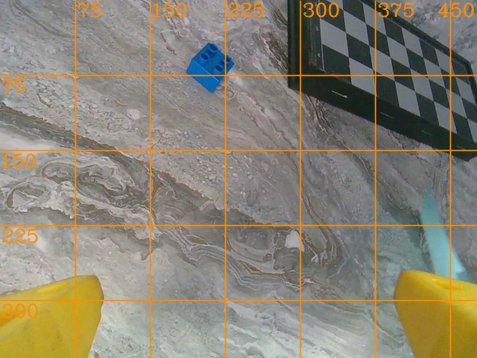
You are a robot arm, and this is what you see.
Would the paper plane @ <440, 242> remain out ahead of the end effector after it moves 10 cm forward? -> yes
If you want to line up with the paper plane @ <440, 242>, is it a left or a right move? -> right
